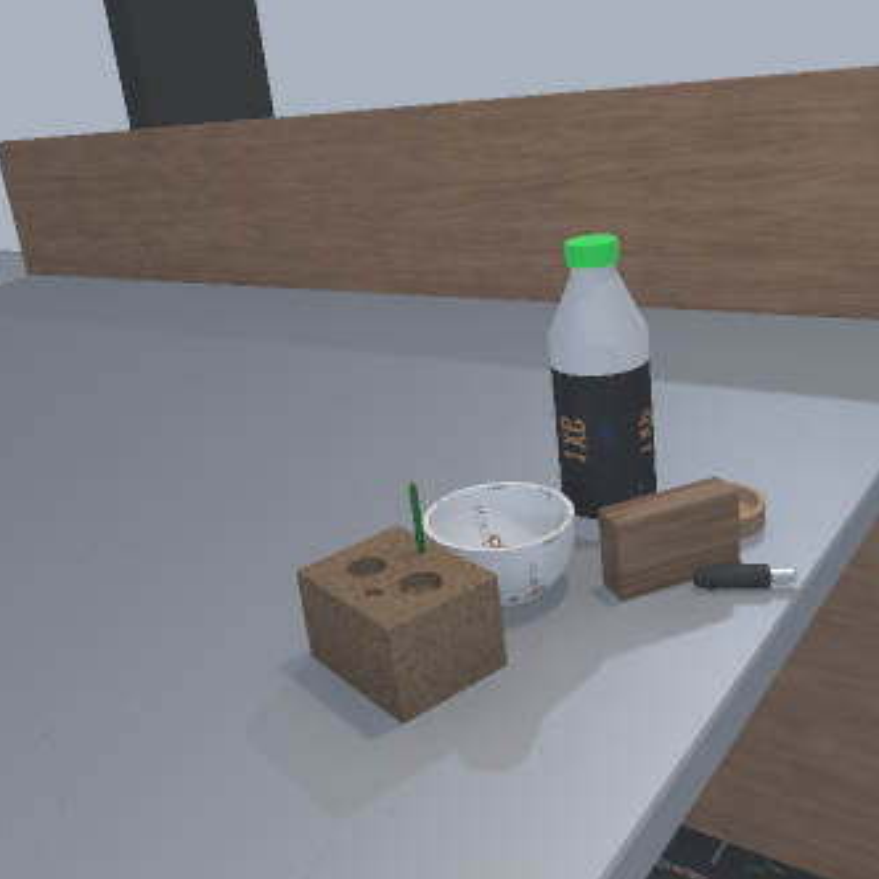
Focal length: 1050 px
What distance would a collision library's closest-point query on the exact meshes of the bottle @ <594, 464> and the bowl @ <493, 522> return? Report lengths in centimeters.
3 cm.
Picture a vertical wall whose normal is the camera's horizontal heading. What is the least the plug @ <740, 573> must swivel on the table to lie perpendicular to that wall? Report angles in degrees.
80°.
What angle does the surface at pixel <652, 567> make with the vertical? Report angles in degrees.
0°.
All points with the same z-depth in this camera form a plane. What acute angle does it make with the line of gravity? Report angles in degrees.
22°.
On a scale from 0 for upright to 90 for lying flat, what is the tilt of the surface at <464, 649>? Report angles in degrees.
0°.
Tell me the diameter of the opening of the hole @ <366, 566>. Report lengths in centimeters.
2 cm.
